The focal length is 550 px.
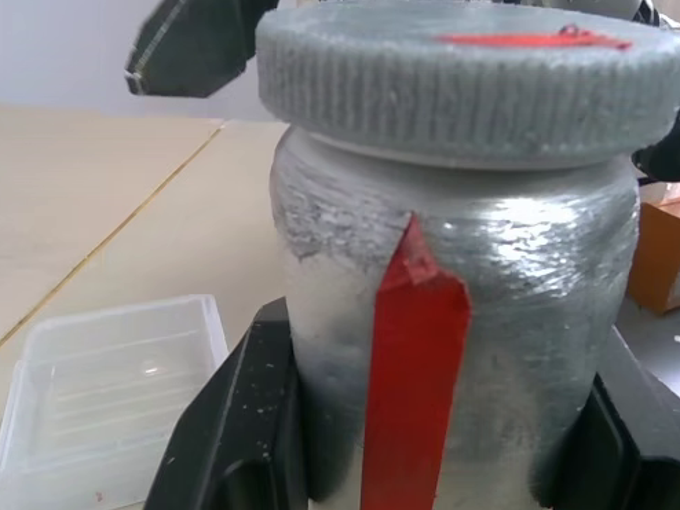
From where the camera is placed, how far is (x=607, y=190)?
57 millimetres

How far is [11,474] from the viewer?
0.177 meters

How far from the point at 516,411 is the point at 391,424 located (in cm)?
1.4

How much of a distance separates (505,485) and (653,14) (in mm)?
294

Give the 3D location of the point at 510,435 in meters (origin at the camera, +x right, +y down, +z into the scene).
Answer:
(0.020, 0.021, 0.062)

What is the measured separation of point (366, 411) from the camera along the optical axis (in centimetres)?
6.2

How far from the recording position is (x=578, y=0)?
0.254 m

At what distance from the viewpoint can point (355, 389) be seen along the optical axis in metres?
0.064

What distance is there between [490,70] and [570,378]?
36 mm

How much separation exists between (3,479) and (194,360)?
0.315ft

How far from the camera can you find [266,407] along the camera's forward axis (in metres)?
0.064

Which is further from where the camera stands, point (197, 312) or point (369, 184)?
point (197, 312)

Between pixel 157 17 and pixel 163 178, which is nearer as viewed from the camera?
pixel 157 17

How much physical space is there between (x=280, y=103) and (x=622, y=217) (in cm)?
3.9

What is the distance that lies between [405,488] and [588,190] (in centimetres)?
4.1

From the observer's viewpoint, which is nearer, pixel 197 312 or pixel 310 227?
pixel 310 227

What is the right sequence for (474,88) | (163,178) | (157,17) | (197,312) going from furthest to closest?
(163,178) > (197,312) > (157,17) > (474,88)

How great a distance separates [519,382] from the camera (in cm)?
5.9

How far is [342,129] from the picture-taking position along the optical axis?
5.5cm

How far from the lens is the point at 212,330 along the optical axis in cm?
24.9

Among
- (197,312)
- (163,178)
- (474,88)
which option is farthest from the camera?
(163,178)

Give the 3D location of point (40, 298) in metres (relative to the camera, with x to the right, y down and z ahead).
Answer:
(-0.196, 0.029, 0.361)

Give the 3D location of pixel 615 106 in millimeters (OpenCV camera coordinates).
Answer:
(27, -15, 53)
